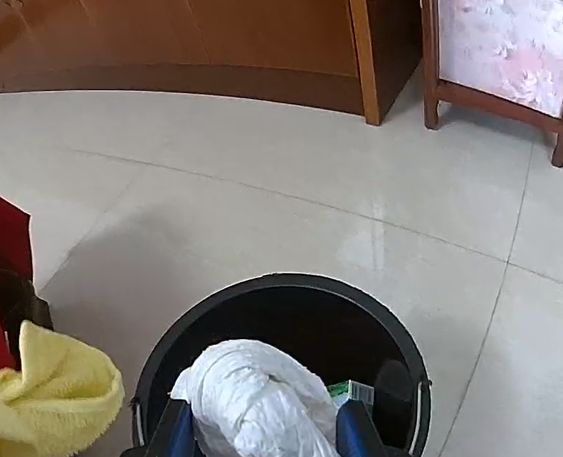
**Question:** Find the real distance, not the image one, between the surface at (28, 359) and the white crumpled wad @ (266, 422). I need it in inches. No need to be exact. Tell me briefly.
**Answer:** ~4 inches

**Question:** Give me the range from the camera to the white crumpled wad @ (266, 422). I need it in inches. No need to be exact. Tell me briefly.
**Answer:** Maybe 4 inches.

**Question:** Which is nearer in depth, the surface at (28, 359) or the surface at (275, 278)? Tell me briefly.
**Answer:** The surface at (28, 359) is closest.

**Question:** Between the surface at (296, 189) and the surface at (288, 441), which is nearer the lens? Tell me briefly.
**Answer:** Should be the surface at (288, 441).

